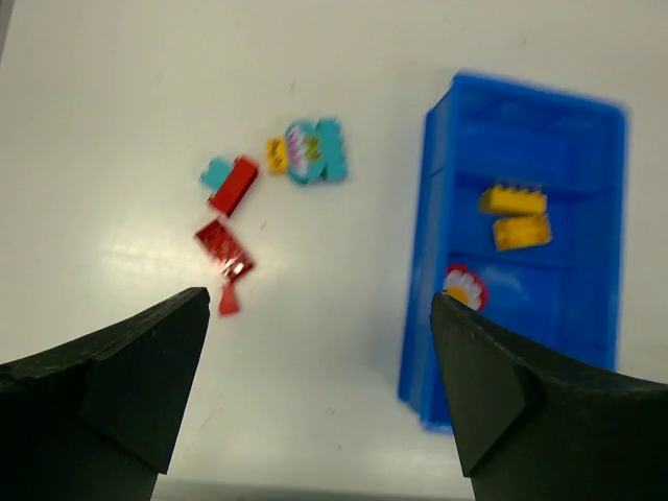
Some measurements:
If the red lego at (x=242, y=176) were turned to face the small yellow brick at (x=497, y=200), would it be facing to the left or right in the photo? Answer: right
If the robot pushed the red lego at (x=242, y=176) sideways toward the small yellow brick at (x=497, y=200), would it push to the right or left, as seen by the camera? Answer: right
